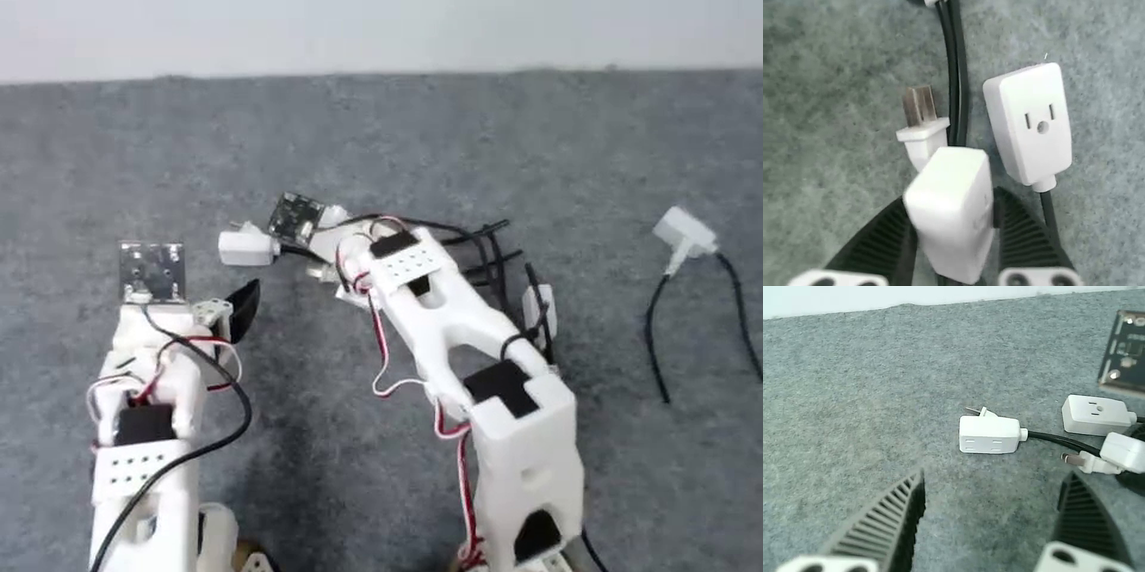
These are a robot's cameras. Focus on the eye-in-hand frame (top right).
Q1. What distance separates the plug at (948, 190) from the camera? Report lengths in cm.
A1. approximately 10 cm

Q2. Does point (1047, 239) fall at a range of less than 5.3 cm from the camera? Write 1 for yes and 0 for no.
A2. 0

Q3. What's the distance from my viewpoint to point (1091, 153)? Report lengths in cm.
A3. approximately 15 cm

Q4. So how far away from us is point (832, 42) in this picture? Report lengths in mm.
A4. approximately 104 mm

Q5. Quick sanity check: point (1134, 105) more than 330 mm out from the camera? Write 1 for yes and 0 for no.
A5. 0

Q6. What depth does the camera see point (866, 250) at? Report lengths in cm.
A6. approximately 9 cm

